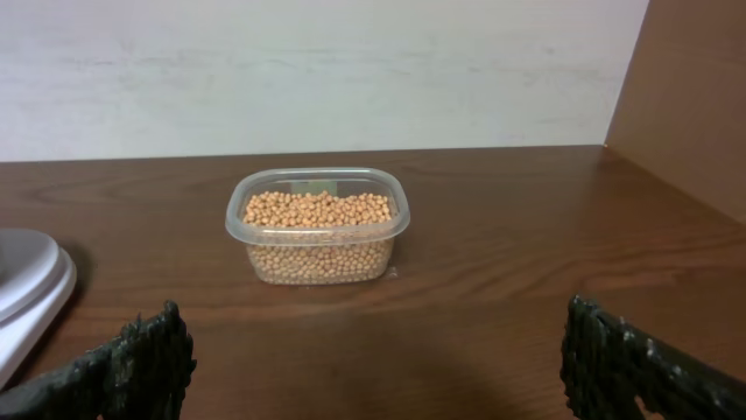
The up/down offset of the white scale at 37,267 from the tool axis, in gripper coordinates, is 10.1 cm down.
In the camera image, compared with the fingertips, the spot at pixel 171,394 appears lower.
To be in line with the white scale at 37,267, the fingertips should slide 27.3 cm left.
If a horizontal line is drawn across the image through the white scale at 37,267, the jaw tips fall below it.
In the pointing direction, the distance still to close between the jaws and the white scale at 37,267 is 18.5 cm.
